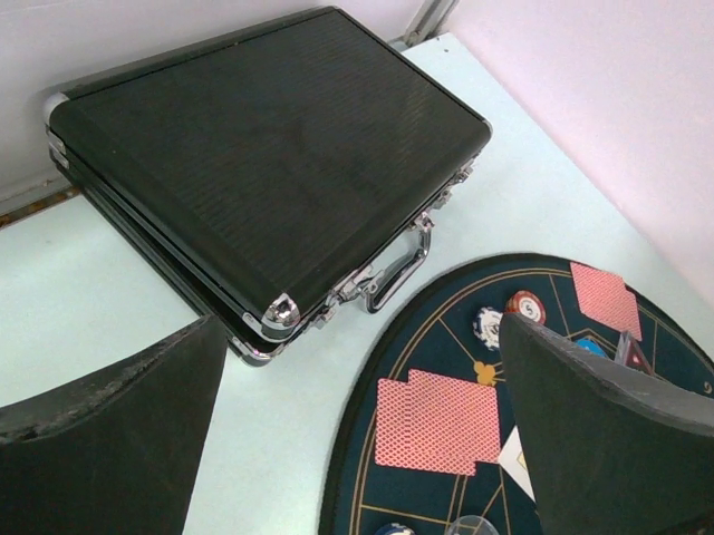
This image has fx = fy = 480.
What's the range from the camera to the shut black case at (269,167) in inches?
12.3
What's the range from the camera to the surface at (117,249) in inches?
13.0
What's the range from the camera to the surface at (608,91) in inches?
23.1
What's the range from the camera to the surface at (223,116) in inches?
12.9
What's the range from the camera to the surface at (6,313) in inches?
11.3
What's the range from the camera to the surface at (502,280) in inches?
18.7
